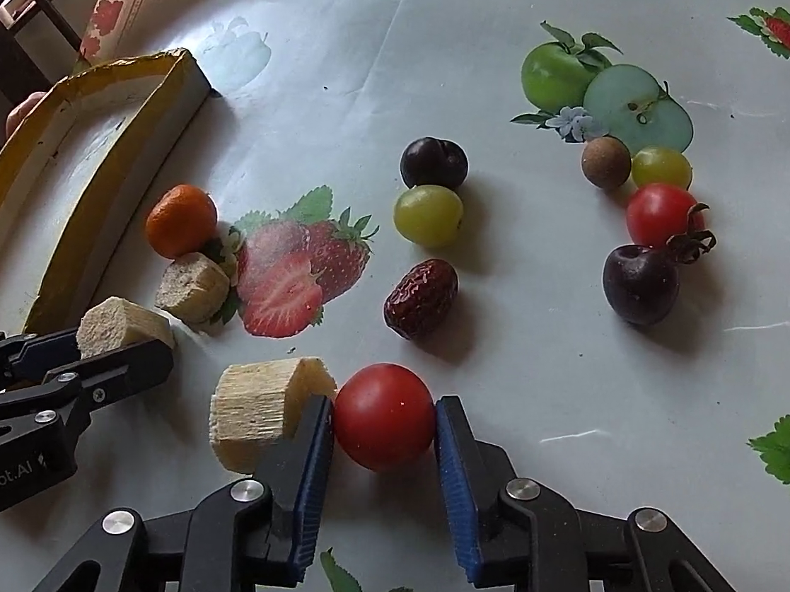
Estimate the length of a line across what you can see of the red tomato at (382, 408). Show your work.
Actual size ≈ 2.9 cm
Endpoints: (373, 364), (394, 468)
Size in the image = √((394 - 373)² + (468 - 364)²) = 106 px
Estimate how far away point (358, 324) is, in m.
0.162
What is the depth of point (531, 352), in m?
0.140
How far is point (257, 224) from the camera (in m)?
0.197
